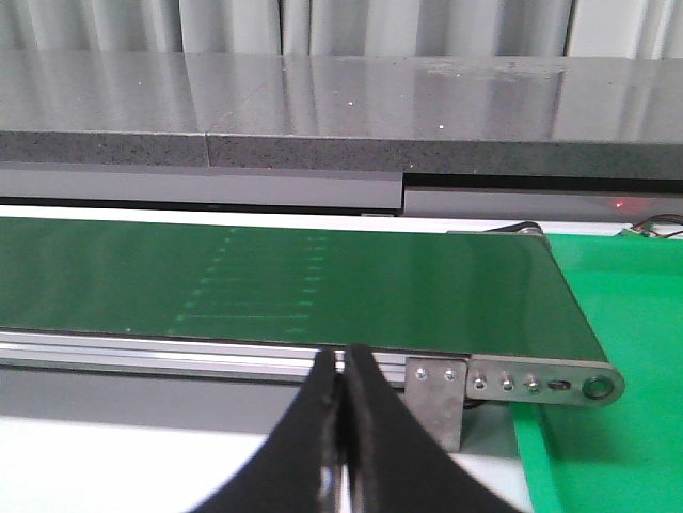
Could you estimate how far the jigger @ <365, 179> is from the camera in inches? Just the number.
not in view
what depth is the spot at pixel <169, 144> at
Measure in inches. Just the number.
23
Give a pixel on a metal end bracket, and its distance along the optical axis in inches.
<512, 381>, 11 in
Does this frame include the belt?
yep
